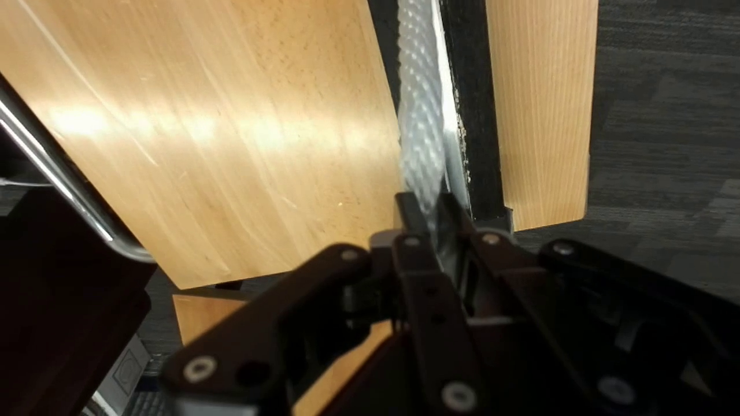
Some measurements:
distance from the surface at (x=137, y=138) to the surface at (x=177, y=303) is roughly 45.9 cm
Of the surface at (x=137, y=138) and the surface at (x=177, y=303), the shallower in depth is the surface at (x=137, y=138).
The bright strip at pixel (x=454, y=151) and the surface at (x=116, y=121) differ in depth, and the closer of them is the bright strip at pixel (x=454, y=151).
